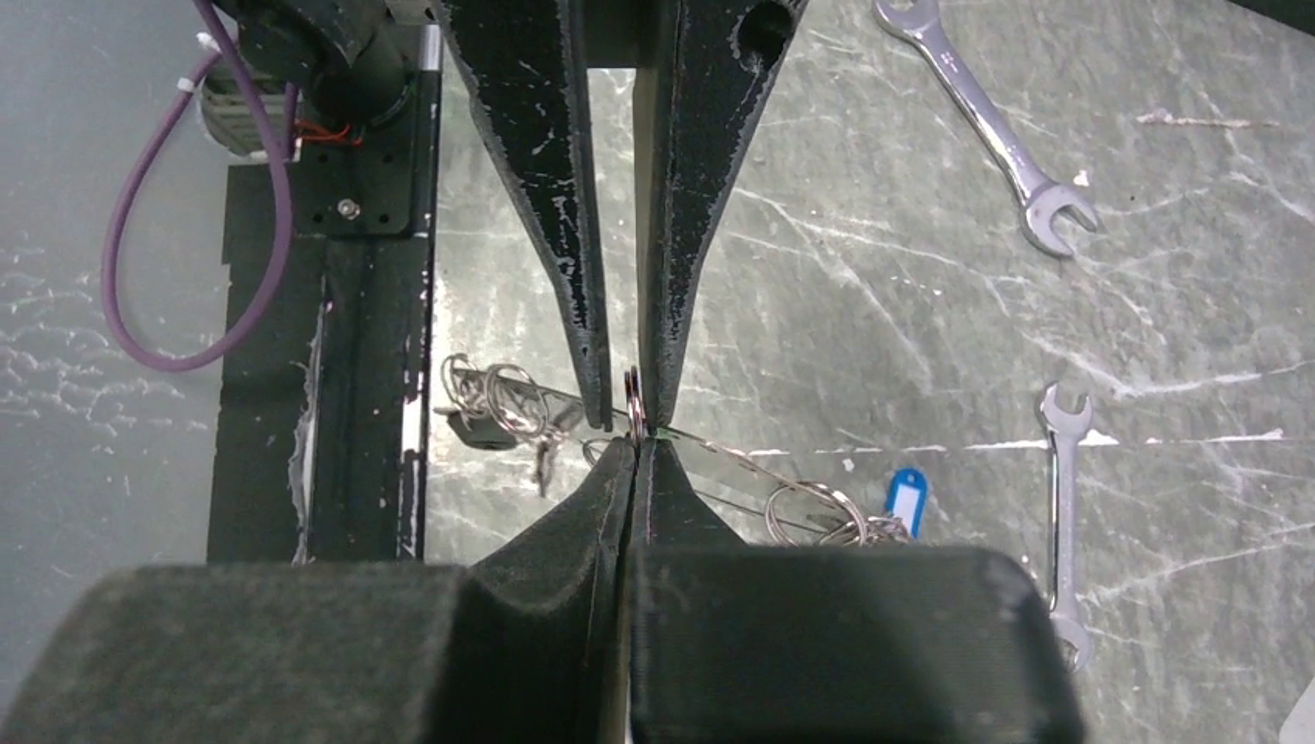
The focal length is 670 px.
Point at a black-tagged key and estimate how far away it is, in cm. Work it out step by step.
Position in the image: (481, 434)
Edge pixels: (451, 428), (514, 438)
Span in the image = sqrt((514 - 451)^2 + (438 - 428)^2) = 64 px
Physical span ≈ 3.8 cm
Depth = focal length * physical span / span in the image = 670 * 3.8 / 64 = 39.8 cm
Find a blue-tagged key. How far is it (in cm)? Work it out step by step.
Position in the image: (906, 496)
Edge pixels: (902, 519), (913, 468)
Span in the image = sqrt((913 - 902)^2 + (519 - 468)^2) = 52 px
Physical span ≈ 3.2 cm
Depth = focal length * physical span / span in the image = 670 * 3.2 / 52 = 41.2 cm
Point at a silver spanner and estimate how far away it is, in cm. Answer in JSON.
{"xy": [1047, 197], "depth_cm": 44.5}
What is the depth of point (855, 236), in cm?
44.0
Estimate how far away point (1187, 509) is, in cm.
42.0
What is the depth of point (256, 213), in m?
0.415
